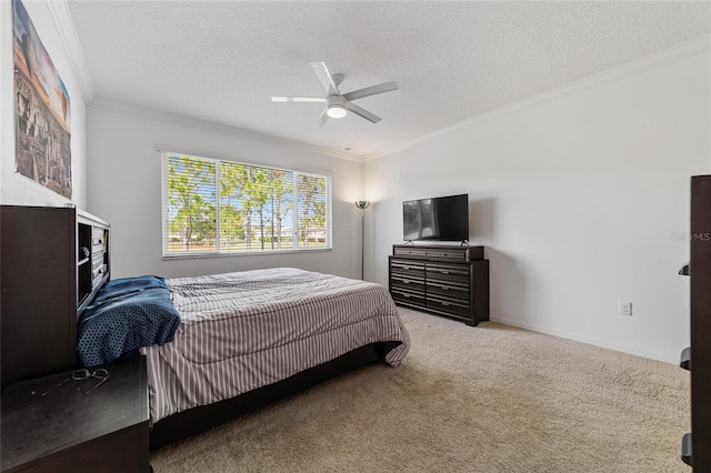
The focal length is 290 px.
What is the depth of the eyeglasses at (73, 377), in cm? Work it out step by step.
Opposite edges: (32, 391), (101, 385)
Physical size ≈ 27.8 cm
Apparent size = √((101 - 32)² + (391 - 385)²) = 69 px
Depth = focal length × physical size / apparent size = 290 × 27.8 / 69 = 116.8 cm
